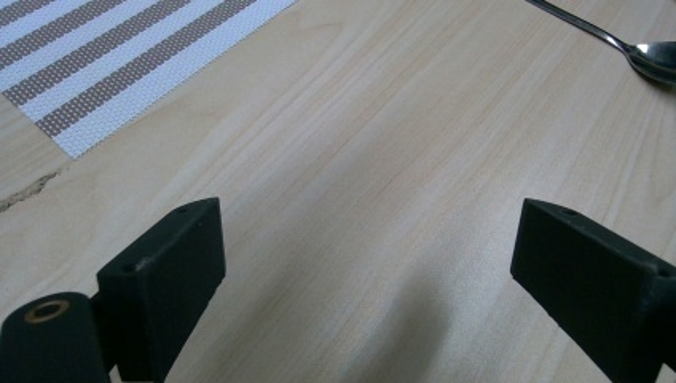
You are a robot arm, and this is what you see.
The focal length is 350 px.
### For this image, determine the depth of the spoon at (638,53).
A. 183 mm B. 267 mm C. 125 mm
A.

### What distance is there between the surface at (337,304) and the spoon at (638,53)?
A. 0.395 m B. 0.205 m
B.

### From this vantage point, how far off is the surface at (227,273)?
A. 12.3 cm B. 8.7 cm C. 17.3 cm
A.

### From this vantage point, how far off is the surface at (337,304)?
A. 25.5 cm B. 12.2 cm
B.

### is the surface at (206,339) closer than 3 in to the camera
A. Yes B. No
B.

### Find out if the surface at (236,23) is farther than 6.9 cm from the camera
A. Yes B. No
A.

